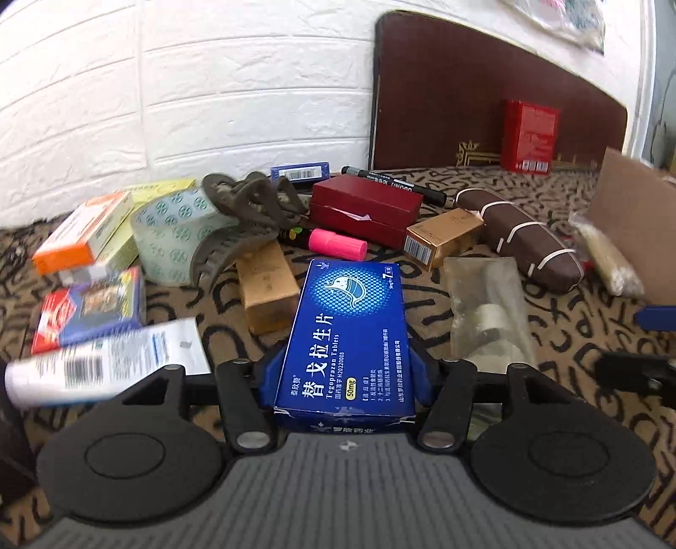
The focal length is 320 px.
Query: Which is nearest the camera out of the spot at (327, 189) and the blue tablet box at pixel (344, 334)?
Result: blue tablet box at pixel (344, 334)
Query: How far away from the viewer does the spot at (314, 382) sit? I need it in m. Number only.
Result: 0.110
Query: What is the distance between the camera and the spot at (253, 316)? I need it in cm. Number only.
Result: 17.3
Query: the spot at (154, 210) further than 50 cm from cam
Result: nope
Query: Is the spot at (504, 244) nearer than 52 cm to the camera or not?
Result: yep
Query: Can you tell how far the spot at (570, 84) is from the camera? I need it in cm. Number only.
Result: 43.7
